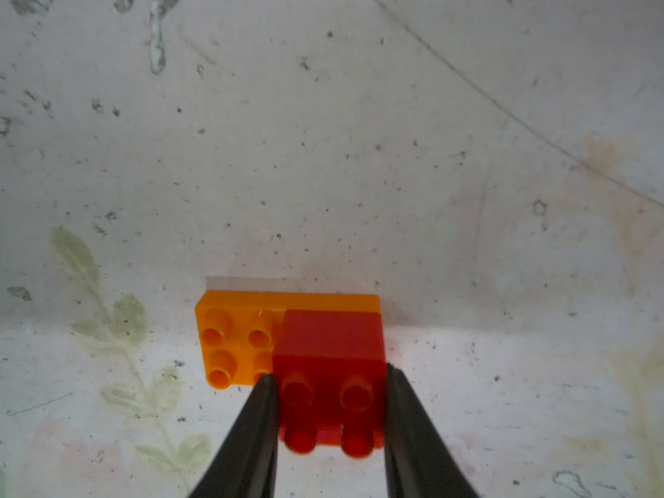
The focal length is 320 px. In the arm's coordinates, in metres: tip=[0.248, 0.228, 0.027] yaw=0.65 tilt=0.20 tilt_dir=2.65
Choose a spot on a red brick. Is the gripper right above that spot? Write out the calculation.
Red brick: at (327, 349)
Spot straight below the gripper: (328, 389)
Gap right in the picture ≈ 0.000 m
Gap up in the picture ≈ 0.015 m
Picture right, in the arm's axes = (cos(yaw), sin(yaw)) = (cos(0.65), sin(0.65)) = (0.796, 0.605)
Picture up, in the arm's axes = (-sin(yaw), cos(yaw)) = (-0.605, 0.796)
Move = gap right × picture right + gap up × picture up = 0.000 × (0.796, 0.605) + 0.015 × (-0.605, 0.796) = (-0.009, 0.012) m
Goal = tip + move = (0.248, 0.228) + (-0.009, 0.012) = (0.239, 0.240) m
Distance to move = √((-0.009)² + 0.012²) = 0.015 m
Lined up (within 0.02 m)? 0.015 < 0.02, so yes
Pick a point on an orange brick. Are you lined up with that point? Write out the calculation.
Orange brick: at (230, 340)
Spot straight below the gripper: (328, 389)
Gap right in the picture ≈ -0.035 m
Gap up in the picture ≈ 0.005 m
Picture right, in the arm's axes = (cos(yaw), sin(yaw)) = (cos(0.65), sin(0.65)) = (0.796, 0.605)
Picture up, in the arm's axes = (-sin(yaw), cos(yaw)) = (-0.605, 0.796)
Move = gap right × picture right + gap up × picture up = -0.035 × (0.796, 0.605) + 0.005 × (-0.605, 0.796) = (-0.031, -0.017) m
Goal = tip + move = (0.248, 0.228) + (-0.031, -0.017) = (0.217, 0.211) m
Distance to move = √((-0.031)² + (-0.017)²) = 0.035 m
Lined up (within 0.02 m)? 0.035 ≥ 0.02, so no
